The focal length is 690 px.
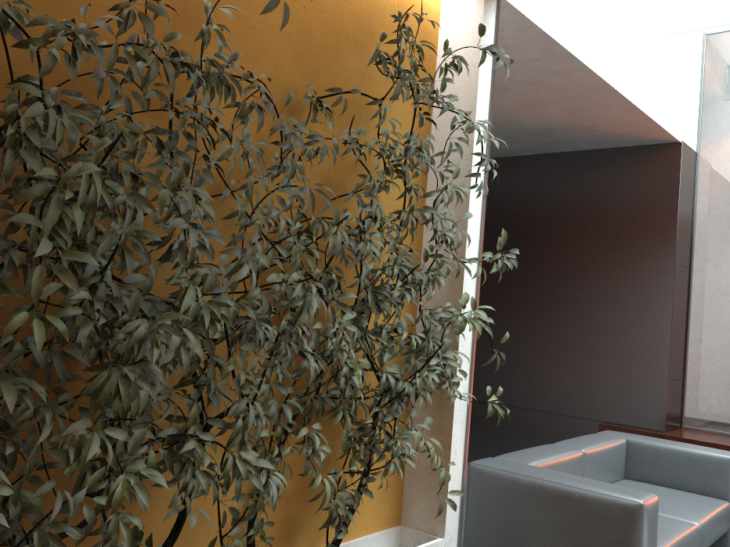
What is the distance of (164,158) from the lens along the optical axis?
6.55 feet

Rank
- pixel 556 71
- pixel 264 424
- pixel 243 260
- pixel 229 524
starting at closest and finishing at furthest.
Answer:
pixel 243 260 → pixel 264 424 → pixel 229 524 → pixel 556 71

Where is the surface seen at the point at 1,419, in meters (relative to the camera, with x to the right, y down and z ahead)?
(-0.90, 0.36, 1.73)

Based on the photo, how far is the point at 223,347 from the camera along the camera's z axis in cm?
248

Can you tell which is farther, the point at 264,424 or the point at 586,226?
the point at 586,226

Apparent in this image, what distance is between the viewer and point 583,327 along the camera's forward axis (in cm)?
611

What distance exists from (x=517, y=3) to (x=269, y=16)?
153cm

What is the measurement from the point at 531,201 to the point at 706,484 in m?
2.99

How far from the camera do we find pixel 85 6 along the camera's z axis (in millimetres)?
1762

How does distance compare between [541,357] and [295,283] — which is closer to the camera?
[295,283]

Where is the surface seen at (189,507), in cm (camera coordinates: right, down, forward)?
(-49, 65, 195)

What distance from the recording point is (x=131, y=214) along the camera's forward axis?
5.72ft

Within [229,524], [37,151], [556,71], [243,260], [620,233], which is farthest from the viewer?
[620,233]

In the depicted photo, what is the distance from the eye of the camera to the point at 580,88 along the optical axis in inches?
183

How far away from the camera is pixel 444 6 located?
343 cm

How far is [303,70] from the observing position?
8.98 feet

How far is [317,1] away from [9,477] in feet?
6.63

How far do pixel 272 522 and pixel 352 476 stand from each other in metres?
0.35

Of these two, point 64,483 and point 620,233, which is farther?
point 620,233

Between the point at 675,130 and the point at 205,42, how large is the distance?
4.66 m

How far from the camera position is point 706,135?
604 centimetres

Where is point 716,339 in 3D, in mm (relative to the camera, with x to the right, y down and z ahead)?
(2984, 559, 5845)

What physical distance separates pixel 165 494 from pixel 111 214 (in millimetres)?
1027
